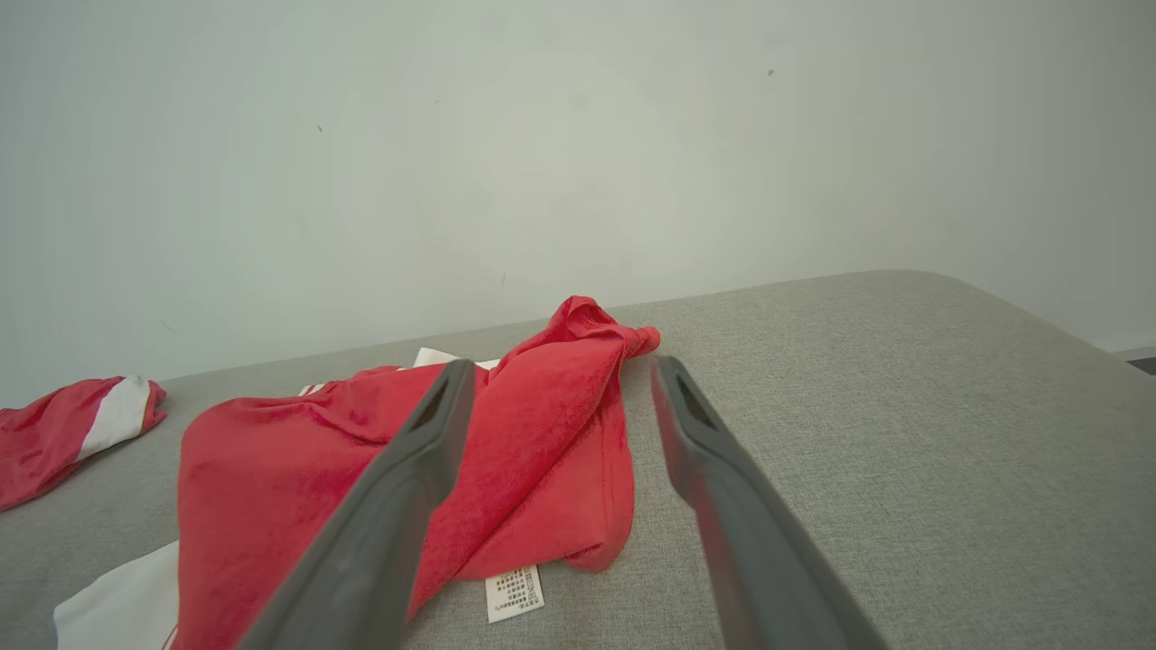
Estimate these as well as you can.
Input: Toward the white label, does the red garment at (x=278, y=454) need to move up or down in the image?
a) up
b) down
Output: b
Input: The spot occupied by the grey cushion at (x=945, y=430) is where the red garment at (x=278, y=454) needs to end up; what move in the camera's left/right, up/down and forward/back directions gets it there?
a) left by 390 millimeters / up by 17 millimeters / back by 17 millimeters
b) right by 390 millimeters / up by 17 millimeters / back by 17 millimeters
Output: b
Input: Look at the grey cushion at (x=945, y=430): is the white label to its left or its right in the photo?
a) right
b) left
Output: b
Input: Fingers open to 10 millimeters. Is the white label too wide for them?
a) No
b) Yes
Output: b
